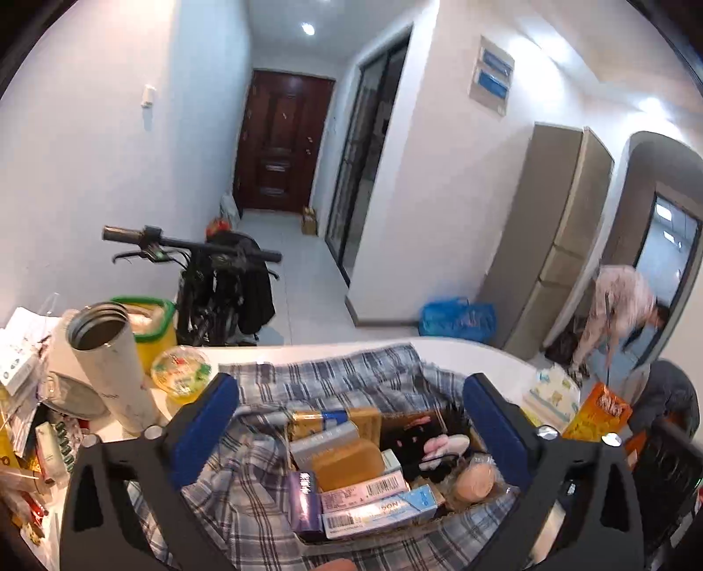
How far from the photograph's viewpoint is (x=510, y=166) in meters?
1.445

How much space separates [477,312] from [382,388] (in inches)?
62.22

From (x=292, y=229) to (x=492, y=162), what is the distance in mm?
2581

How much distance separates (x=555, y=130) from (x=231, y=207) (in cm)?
333.0

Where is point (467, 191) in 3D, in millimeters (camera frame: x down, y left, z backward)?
(-660, -732, -1492)

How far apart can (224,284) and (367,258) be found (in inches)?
37.27

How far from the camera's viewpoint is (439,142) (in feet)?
4.224

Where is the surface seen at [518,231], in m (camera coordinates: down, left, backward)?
(-0.454, -1.159, -1.574)

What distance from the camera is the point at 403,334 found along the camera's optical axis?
1.900 metres

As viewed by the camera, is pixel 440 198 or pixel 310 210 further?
pixel 310 210

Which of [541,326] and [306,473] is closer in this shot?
[306,473]

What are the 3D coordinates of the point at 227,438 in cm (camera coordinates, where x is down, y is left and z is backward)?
(18.3, 16.0, -28.9)

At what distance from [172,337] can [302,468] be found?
287 millimetres

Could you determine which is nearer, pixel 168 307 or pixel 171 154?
pixel 168 307

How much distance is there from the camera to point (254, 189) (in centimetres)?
354.6

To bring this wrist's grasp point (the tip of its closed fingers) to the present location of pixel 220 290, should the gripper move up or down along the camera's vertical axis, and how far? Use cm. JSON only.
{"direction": "up", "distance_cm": 6.1}

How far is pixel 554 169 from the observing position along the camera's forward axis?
3.956 feet

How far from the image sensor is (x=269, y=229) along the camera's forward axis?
10.695 feet

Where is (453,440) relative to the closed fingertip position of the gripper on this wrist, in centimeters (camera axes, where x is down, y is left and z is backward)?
(10.5, -10.0, -9.2)

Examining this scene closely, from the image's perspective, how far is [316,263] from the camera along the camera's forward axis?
2644 mm

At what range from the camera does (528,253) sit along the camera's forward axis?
1.492 meters

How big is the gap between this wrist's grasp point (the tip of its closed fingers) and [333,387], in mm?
309

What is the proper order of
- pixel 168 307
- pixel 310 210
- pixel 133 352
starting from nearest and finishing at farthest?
pixel 133 352, pixel 168 307, pixel 310 210

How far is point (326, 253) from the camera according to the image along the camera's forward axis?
9.492 feet

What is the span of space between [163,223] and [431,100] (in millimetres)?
1622

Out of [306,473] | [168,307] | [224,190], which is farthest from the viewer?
[224,190]

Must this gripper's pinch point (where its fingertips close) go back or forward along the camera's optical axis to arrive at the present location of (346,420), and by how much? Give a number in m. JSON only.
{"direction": "forward", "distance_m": 0.108}
